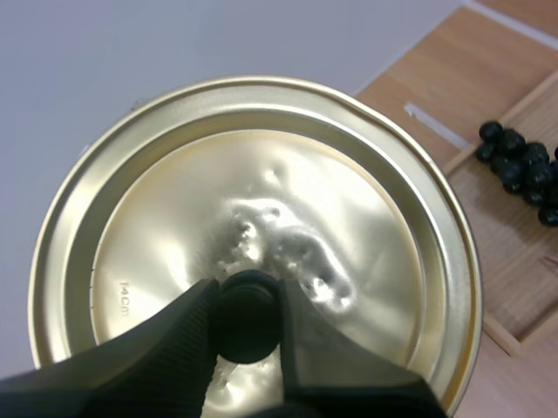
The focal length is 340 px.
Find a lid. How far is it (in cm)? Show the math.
Location: (275, 176)
Edge pixels: (49, 208), (476, 259)
Apparent size = sqrt((476 - 49)^2 + (259 - 208)^2) = 430 px
Physical size ≈ 17.0 cm
Distance from the camera = focal length * physical size / apparent size = 340 * 17.0 / 430 = 13.4 cm
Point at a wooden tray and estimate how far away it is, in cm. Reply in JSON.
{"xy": [518, 248], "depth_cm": 31.4}
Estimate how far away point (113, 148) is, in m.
0.140
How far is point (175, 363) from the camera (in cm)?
8.1
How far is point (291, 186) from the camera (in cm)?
14.7
